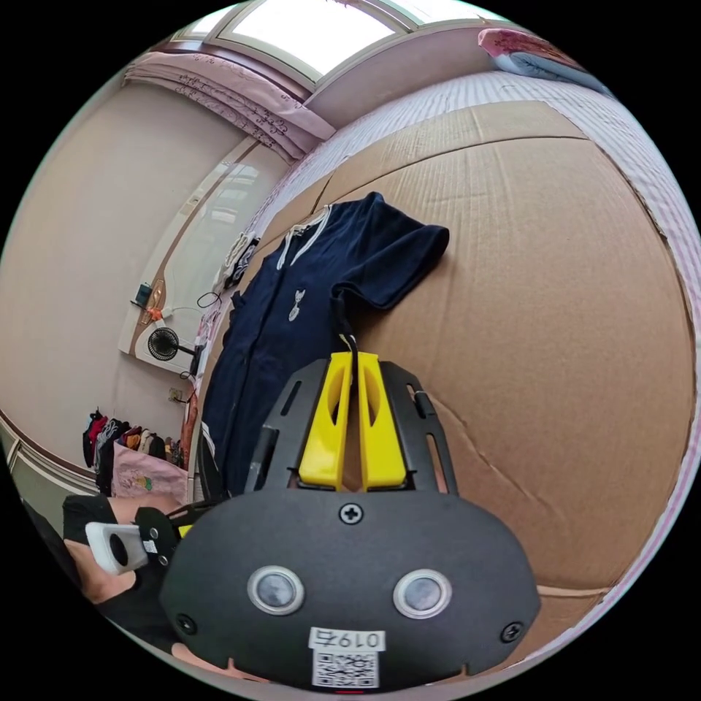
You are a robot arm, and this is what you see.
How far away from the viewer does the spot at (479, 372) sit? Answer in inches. I'd say 5.6 in.
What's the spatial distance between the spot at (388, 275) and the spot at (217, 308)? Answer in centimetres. About 131.6 cm, straight-line.
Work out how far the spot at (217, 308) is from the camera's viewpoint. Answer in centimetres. Roughly 115.0 cm from the viewpoint.
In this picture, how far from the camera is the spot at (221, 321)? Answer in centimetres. Roughly 97.3 cm.
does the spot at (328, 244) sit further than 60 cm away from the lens no
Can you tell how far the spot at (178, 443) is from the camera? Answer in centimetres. 132.8 cm from the camera.
